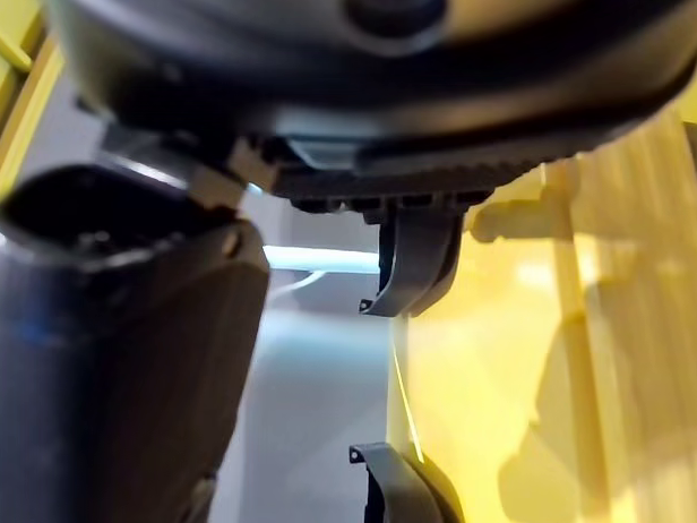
Checking: how far is the point at (421, 193) from my camera right now?
=> 7.8 cm.
Checking: how far is the point at (542, 425) from my camera right now?
=> 13.5 cm.
Checking: how far is the point at (530, 215) from my camera right now?
=> 15.2 cm.
Checking: how far is the point at (294, 137) from my camera right now?
=> 5.4 cm.
Checking: how far is the point at (507, 487) from my camera right now?
=> 15.5 cm.
Checking: how far is the point at (37, 237) from my camera right now?
=> 4.2 cm.
From the camera, how far is the point at (648, 179)?
=> 10.3 cm.
